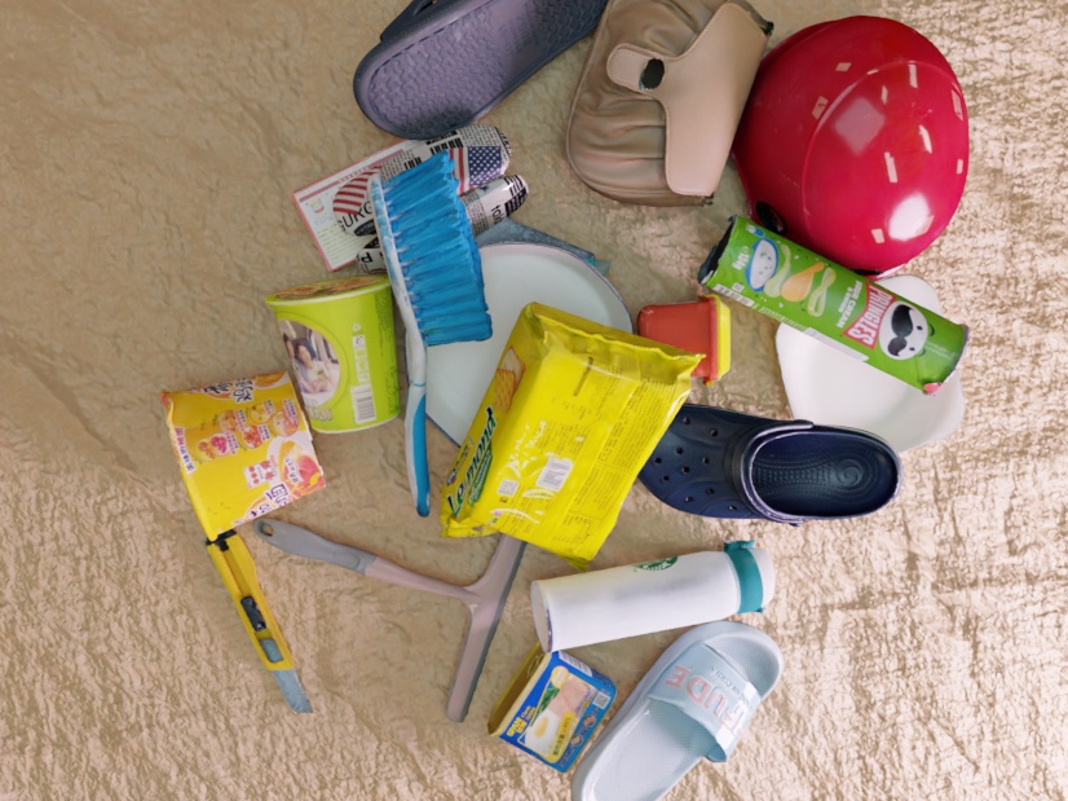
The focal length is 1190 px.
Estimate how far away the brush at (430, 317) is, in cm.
101.0
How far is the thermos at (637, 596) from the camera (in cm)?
109.7
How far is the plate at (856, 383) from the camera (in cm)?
111.8
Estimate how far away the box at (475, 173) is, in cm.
102.8
